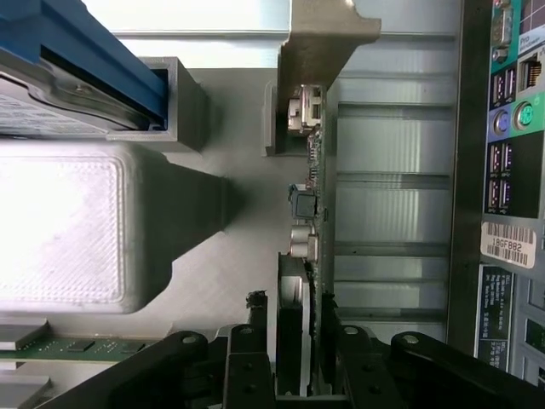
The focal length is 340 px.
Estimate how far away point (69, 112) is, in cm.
11.5
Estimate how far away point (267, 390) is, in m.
0.075
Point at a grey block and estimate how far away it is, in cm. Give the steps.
Position in the image: (68, 231)
Edge pixels: (113, 314), (117, 144)
Span in pixels = √((117 − 113)² + (314 − 144)²) = 170 px
True span ≈ 2.7 cm
Depth = focal length × true span ÷ span in pixels = 340 × 2.7 ÷ 170 = 5.4 cm
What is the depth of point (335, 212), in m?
0.195
